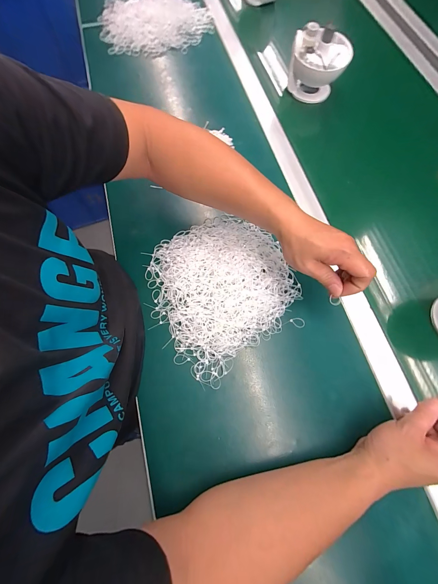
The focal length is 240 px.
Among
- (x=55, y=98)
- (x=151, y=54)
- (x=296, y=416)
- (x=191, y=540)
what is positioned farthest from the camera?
(x=151, y=54)

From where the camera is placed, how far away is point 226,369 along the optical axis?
1.178 ft

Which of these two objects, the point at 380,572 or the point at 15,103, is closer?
the point at 15,103

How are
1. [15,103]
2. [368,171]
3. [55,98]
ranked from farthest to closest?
[368,171] → [55,98] → [15,103]

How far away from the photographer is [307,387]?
357mm

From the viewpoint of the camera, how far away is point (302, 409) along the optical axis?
0.347 meters

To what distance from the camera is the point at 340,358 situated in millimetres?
369

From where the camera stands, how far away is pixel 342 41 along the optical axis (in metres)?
0.503

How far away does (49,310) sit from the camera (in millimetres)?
217

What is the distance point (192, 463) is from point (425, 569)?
29.8 centimetres

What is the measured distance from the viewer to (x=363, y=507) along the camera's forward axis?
0.860 ft

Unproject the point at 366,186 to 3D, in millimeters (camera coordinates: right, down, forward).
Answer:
(431, -308, 706)

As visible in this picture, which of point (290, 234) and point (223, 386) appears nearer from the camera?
point (290, 234)

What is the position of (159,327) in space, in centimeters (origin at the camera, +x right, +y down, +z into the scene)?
(-9.3, 5.5, 37.9)

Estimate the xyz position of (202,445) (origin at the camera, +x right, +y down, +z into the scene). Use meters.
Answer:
(-0.022, 0.205, 0.325)

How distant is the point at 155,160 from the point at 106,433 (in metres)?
0.319

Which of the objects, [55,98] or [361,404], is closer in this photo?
[55,98]

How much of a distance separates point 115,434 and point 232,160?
1.115 feet

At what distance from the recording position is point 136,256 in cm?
42.1

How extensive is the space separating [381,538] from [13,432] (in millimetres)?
425

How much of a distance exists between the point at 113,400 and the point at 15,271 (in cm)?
16.3

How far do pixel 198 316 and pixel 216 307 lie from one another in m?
0.030

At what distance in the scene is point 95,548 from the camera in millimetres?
200
